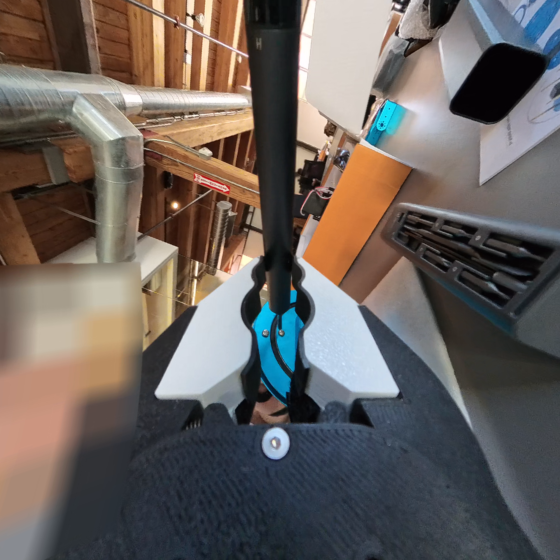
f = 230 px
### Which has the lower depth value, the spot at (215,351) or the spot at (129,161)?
The spot at (215,351).

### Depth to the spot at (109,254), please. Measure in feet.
8.8 feet.

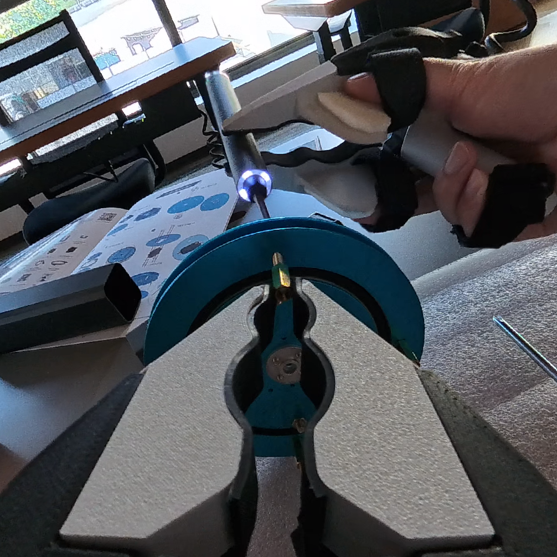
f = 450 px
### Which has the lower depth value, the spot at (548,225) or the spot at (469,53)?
The spot at (548,225).

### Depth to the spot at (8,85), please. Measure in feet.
6.2 feet.

